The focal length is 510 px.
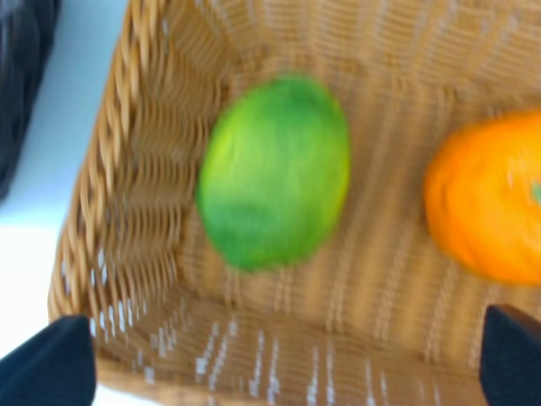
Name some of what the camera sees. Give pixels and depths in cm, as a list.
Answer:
- orange mandarin (490, 199): 19.1 cm
- orange-tan basket (136, 212): 20.8 cm
- green round fruit (275, 169): 19.2 cm

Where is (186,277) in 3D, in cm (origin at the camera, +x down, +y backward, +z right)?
(3.5, -25.1, -4.1)

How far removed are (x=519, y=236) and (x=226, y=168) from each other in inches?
4.39

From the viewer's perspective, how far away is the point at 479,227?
193mm

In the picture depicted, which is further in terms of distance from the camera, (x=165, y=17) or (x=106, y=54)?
(x=106, y=54)

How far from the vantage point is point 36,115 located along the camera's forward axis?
0.872 ft

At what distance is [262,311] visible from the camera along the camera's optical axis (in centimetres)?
24.9

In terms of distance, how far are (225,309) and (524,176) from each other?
14.2cm

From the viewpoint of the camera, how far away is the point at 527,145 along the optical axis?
19.1 cm

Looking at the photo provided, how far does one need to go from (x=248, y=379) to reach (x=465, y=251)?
99 millimetres

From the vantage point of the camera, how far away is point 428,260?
24.8cm

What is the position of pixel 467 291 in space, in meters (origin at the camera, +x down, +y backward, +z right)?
(0.041, -0.248, 0.096)

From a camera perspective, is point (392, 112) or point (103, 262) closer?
point (103, 262)

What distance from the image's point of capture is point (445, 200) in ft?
0.66

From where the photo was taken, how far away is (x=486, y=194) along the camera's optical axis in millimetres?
192

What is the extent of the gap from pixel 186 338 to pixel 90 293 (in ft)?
0.16

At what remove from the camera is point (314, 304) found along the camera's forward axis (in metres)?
0.25
